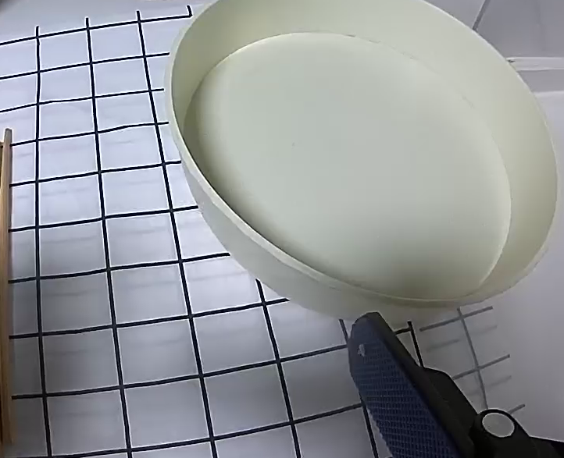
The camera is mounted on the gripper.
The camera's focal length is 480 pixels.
Find how much deeper pixel x=405, y=69 is than pixel x=130, y=207 in this image. (in centimeters) About 8.9 cm.
What distance is pixel x=302, y=432 from the camera at, in centimeters? About 26.6 cm.
Tell me if pixel x=56, y=413 is nearer to the camera than 33 cm. Yep.
